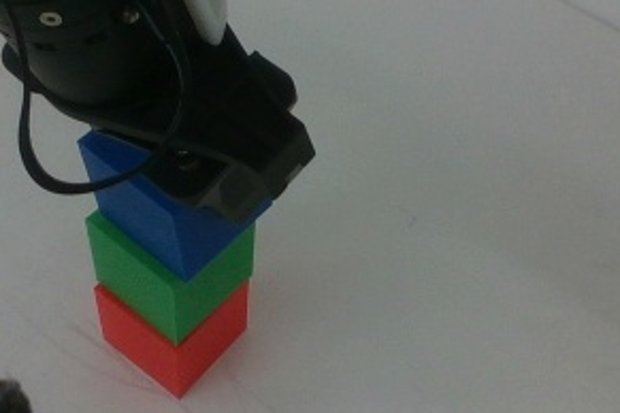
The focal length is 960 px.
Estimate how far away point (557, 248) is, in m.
0.530
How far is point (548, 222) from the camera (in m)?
0.540
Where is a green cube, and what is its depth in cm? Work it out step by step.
Location: (175, 305)
Edge pixels: (96, 275), (236, 287)
Size in the image = sqrt((236 - 96)**2 + (287 - 275)**2) = 141 px
True size ~ 6.1 cm
Depth = focal length * true size / size in the image = 960 * 6.1 / 141 = 41.5 cm
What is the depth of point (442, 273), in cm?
51.5
